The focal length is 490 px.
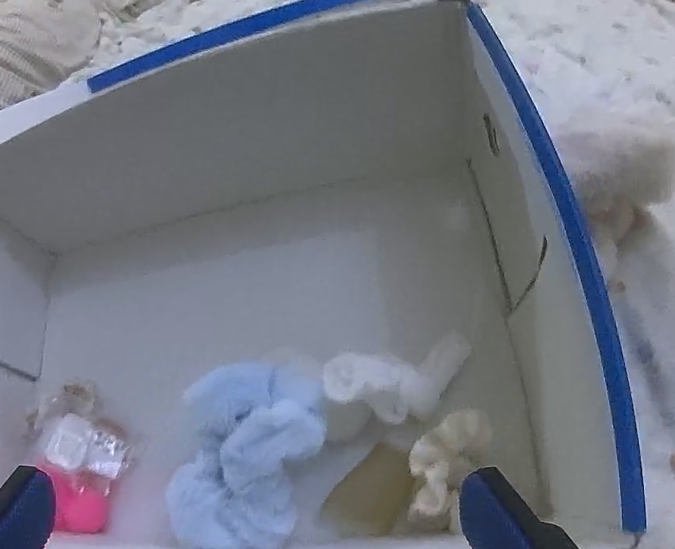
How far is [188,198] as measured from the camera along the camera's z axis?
0.314 m

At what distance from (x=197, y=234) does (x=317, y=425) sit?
17.9 cm

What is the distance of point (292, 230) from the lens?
0.309 metres

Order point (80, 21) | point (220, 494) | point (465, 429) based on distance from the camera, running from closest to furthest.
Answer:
point (220, 494)
point (465, 429)
point (80, 21)

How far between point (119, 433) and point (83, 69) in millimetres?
731

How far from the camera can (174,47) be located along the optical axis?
0.437 metres

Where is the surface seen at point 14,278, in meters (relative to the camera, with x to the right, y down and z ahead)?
(-0.233, -0.003, 0.301)

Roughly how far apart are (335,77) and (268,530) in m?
0.218

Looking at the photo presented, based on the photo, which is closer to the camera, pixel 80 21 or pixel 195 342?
pixel 195 342

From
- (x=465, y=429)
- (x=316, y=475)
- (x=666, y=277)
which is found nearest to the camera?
(x=465, y=429)

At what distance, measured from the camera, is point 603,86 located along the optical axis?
429 mm

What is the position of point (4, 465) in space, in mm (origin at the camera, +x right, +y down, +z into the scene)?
(-216, 122, 248)

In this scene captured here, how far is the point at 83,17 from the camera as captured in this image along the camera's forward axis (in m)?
0.822

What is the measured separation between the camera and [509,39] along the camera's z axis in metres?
0.532

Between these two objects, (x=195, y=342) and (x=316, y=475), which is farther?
(x=195, y=342)

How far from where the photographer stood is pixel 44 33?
2.168ft

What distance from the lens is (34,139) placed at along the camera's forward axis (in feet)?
0.797

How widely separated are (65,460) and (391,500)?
0.178m

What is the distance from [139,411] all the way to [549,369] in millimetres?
232

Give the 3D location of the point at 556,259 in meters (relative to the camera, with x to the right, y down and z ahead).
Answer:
(0.081, -0.007, 0.167)

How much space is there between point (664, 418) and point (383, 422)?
0.160 metres

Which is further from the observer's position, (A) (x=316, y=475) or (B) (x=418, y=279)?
(B) (x=418, y=279)

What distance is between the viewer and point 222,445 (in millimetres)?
192
